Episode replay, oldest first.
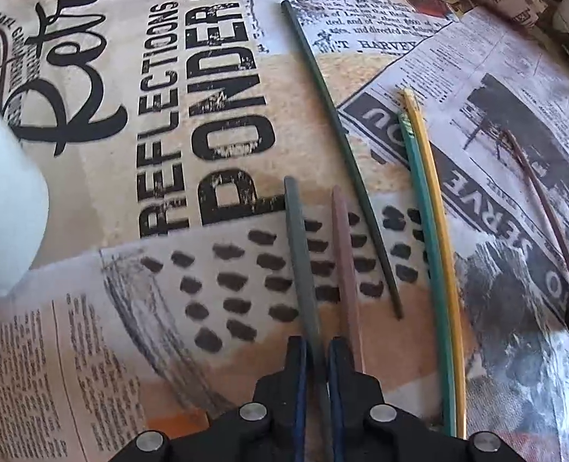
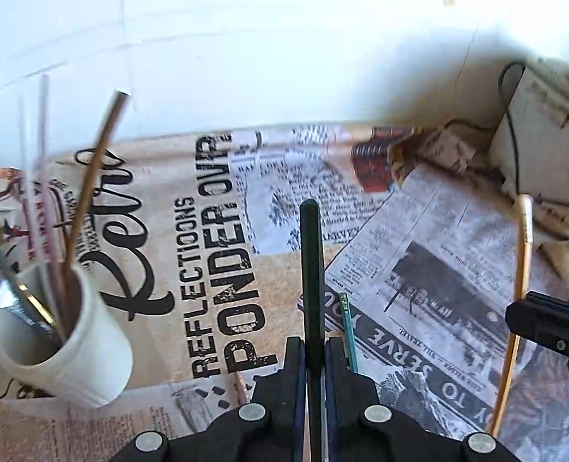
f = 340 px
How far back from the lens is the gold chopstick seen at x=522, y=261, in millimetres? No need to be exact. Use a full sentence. The gold chopstick seen at x=522, y=261 appears at a camera distance of 136 mm.
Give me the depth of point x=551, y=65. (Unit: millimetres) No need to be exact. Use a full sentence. Measured from the camera, point x=551, y=65 is 314 mm away.
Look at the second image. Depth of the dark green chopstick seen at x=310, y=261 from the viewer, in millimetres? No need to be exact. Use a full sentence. From where the picture was taken, the dark green chopstick seen at x=310, y=261 is about 102 mm away.
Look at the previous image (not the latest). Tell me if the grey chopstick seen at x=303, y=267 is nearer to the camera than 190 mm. Yes.
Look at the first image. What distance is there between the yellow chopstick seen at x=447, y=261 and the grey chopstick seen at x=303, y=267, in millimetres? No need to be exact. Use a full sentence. As the crow flies, the yellow chopstick seen at x=447, y=261 to the grey chopstick seen at x=303, y=267 is 65 mm.
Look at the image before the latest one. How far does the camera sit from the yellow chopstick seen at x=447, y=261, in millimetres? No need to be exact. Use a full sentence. The camera is separated from the yellow chopstick seen at x=447, y=261 by 137 mm.
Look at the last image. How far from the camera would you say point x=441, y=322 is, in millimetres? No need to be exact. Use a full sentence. The image puts point x=441, y=322 at a depth of 283 mm.
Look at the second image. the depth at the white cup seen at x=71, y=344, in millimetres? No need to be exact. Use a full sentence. From where the picture was taken, the white cup seen at x=71, y=344 is about 158 mm away.
